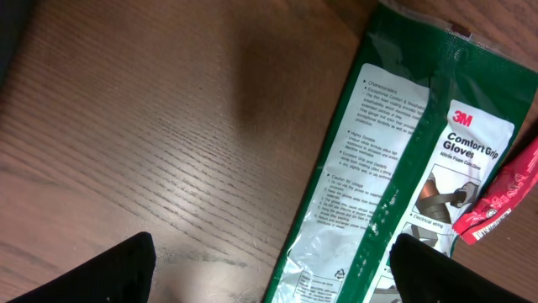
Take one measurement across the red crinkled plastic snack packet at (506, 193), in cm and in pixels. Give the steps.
Real size ~ 2.5 cm
Edge pixels: (492, 182), (518, 204)
Apparent size = sqrt((518 - 492)**2 + (204 - 182)**2) = 34 px
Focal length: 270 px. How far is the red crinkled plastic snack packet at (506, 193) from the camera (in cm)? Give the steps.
Depth = focal length * real size / apparent size = 270 * 2.5 / 34 = 19.9 cm
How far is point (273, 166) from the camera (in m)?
0.202
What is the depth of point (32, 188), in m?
0.196
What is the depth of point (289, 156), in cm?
20.1
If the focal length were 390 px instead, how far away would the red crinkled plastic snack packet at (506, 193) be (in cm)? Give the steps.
Depth = focal length * real size / apparent size = 390 * 2.5 / 34 = 28.7 cm
